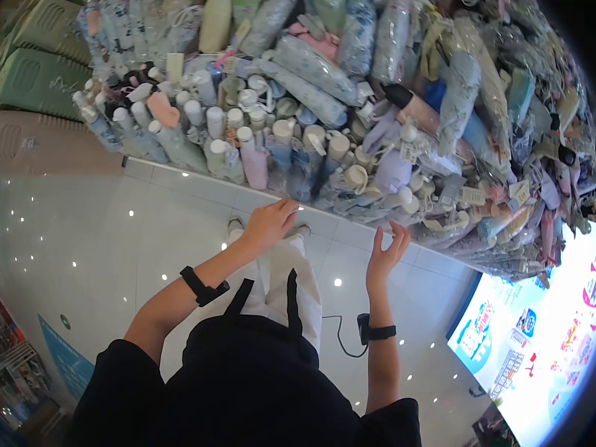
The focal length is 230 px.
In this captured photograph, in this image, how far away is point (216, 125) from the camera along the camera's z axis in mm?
415

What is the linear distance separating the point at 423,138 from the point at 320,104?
0.193 metres

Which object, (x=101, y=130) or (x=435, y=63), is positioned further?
(x=101, y=130)

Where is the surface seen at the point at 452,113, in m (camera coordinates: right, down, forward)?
(0.266, -0.179, 0.285)

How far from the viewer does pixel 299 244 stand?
128.0 centimetres

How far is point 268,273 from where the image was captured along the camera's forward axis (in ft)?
3.509

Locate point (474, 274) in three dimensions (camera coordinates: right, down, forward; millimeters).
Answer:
(1441, 399, 1404)

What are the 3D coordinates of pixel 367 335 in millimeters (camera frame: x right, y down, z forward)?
(153, 232, 427)

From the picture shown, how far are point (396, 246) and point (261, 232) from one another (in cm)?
25.7

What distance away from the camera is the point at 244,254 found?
377 millimetres

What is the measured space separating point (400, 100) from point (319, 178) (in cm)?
28.1

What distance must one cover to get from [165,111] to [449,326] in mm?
2356

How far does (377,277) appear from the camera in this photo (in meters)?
0.424

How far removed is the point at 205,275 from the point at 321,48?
0.447m

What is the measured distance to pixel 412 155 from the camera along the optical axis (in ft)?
1.153

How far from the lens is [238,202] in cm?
132.4

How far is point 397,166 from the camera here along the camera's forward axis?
14.66 inches

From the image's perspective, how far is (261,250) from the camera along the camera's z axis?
0.383 metres

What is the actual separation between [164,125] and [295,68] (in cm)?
30.1
